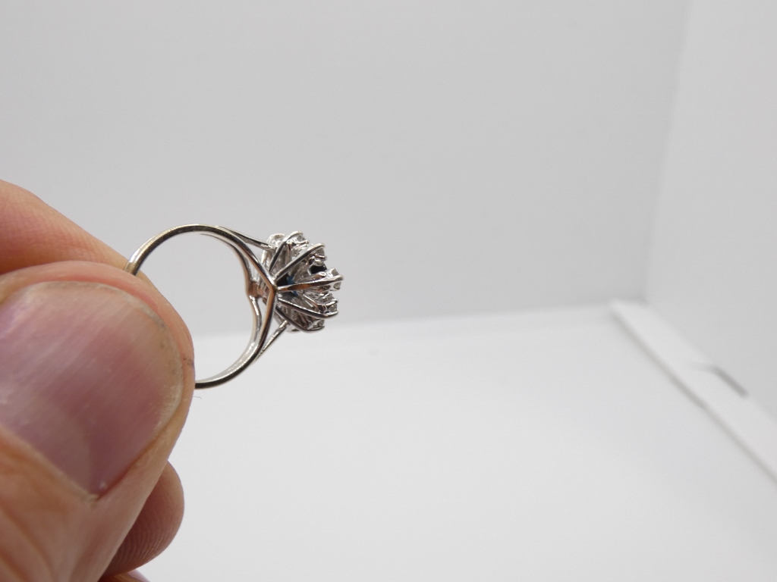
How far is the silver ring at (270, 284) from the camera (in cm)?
7.4
